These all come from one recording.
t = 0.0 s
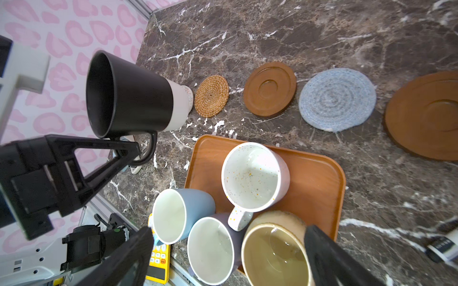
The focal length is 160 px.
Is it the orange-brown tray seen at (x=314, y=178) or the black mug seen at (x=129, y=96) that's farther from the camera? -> the orange-brown tray
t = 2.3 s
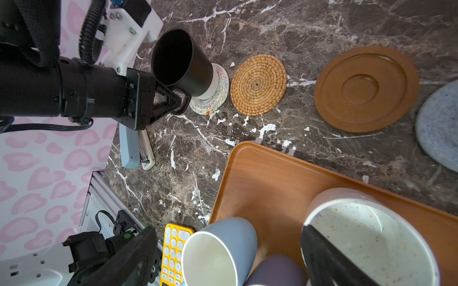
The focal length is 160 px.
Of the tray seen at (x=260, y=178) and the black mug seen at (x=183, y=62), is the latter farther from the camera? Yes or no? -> yes
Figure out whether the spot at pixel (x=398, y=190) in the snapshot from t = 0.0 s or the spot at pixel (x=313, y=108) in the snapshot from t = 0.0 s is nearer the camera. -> the spot at pixel (x=398, y=190) in the snapshot from t = 0.0 s
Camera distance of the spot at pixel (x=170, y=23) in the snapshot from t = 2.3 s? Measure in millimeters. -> 440 millimetres
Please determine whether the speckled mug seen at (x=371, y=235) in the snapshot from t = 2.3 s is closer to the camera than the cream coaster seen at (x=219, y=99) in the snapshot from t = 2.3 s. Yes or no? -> yes
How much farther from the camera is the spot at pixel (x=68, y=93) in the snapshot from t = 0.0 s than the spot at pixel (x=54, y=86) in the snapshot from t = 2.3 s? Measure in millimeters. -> 415 millimetres
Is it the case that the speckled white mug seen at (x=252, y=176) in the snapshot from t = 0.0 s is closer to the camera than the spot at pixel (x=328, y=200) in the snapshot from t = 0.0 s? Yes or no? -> no
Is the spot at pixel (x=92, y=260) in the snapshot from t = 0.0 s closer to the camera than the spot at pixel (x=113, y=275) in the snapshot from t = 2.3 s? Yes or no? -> no
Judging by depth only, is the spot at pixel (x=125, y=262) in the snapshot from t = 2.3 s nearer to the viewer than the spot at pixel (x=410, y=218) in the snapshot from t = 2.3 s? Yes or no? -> yes
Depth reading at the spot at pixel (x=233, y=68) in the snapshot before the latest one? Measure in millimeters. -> 398 millimetres
